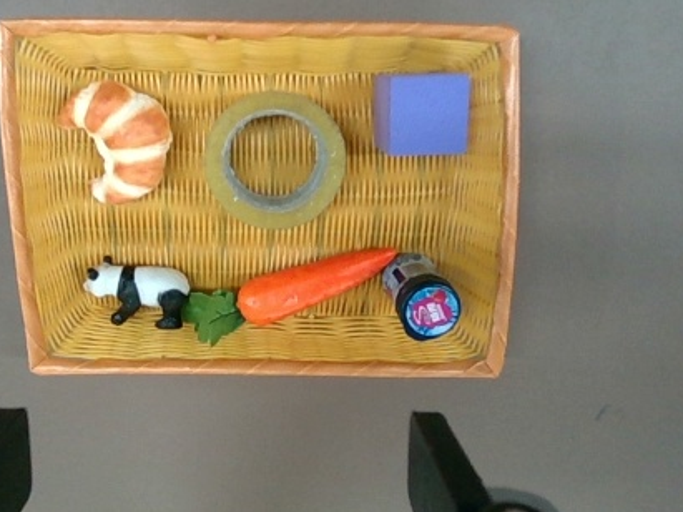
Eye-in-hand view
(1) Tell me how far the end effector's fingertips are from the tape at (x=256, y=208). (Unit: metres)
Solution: Approx. 0.357 m.
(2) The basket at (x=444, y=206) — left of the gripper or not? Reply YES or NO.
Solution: NO.
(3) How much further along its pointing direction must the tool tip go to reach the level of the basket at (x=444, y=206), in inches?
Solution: Approx. 15.9 in.
